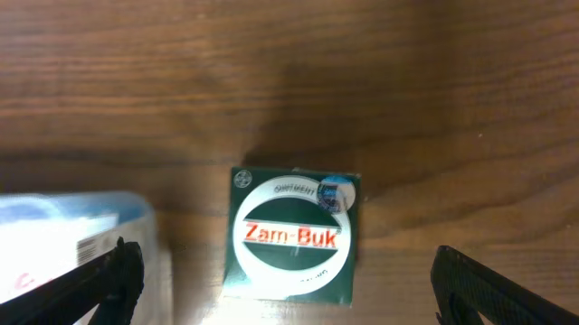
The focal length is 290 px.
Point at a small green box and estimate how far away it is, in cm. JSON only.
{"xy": [292, 226], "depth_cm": 14.0}
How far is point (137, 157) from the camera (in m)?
0.175
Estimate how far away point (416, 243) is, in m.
0.160
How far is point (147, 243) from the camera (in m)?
0.171
